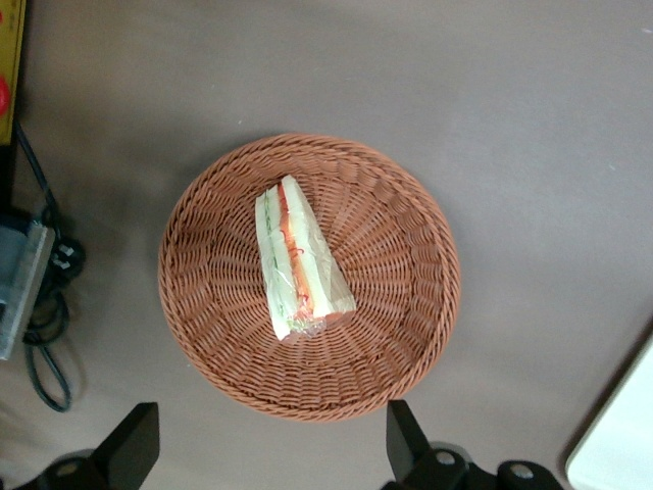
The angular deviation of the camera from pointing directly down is 14 deg.
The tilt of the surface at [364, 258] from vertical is 84 deg.
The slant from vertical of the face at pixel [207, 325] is 33 deg.
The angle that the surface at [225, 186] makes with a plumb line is 28 deg.
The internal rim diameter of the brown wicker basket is 27 centimeters.
